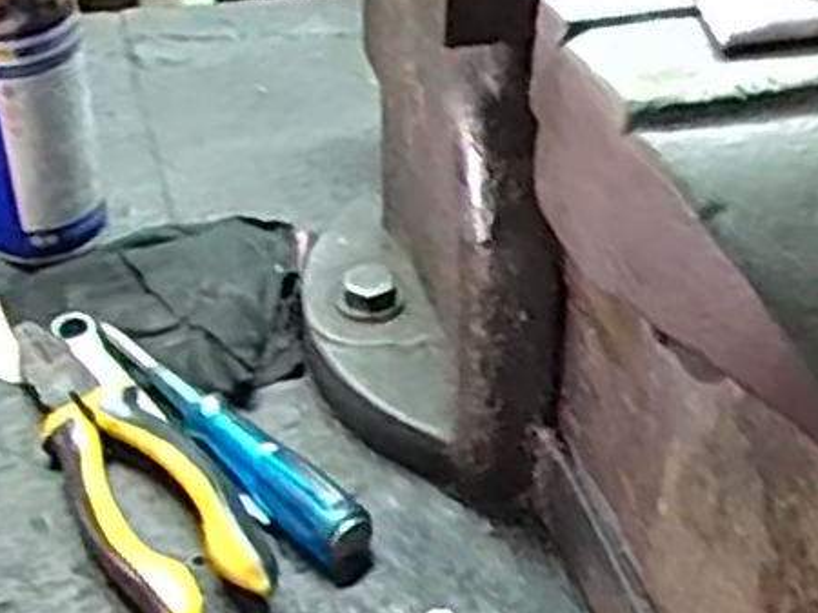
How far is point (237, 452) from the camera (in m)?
0.56
